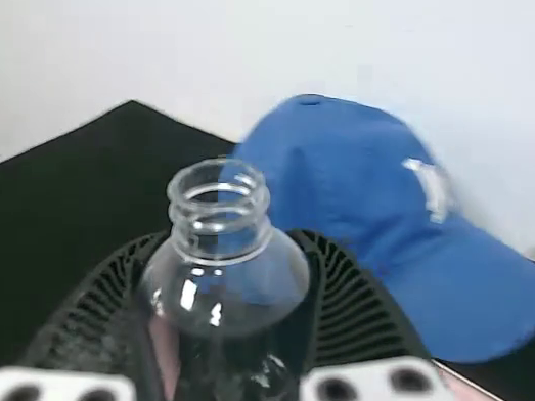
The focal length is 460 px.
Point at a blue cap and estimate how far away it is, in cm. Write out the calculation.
Location: (383, 224)
Edge pixels: (274, 108), (515, 349)
Span in the image = sqrt((515 - 274)**2 + (349 - 108)**2) = 341 px
Actual span ~ 21.9 cm
Distance from the camera = focal length * actual span / span in the image = 460 * 21.9 / 341 = 29.5 cm
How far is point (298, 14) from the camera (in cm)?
41.8
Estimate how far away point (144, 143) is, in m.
0.483
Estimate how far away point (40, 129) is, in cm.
86.1
